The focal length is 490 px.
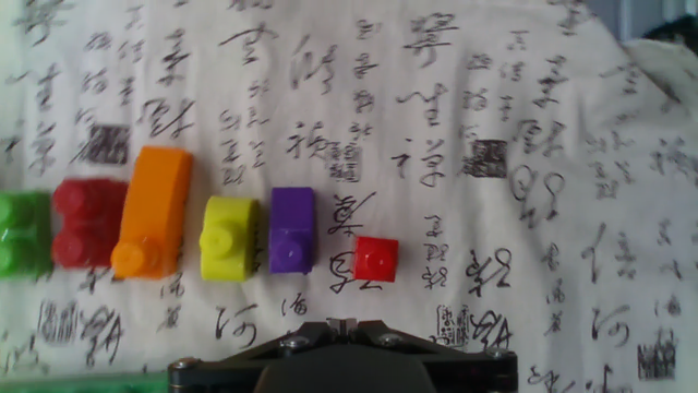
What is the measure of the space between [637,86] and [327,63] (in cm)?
24.3

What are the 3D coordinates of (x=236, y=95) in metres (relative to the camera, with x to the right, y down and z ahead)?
(-0.092, -0.076, 0.392)

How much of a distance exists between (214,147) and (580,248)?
305mm

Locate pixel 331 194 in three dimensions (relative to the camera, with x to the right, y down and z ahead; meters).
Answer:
(-0.017, 0.003, 0.393)

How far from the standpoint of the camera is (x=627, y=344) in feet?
1.310

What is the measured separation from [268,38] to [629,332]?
0.375 meters

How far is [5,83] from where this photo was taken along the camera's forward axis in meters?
0.382

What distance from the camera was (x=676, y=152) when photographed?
409 millimetres

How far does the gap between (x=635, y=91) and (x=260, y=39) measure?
298 mm

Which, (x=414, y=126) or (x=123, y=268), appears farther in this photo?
(x=414, y=126)

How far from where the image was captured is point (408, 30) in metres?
0.402

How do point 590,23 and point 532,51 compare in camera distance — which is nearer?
point 590,23

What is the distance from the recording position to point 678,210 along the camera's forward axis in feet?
1.334

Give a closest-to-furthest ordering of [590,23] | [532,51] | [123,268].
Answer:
1. [123,268]
2. [590,23]
3. [532,51]

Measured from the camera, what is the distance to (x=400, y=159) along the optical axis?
0.397 meters

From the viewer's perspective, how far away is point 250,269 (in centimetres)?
36.9

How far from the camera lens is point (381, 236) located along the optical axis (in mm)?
393

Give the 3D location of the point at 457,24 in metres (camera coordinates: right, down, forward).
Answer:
(0.086, -0.136, 0.403)

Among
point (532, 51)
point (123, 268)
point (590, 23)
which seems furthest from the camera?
point (532, 51)

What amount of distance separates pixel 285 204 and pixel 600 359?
280mm

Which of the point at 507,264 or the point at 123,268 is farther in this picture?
the point at 507,264

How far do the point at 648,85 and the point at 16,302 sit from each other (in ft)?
1.682

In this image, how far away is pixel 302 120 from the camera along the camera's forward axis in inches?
15.52
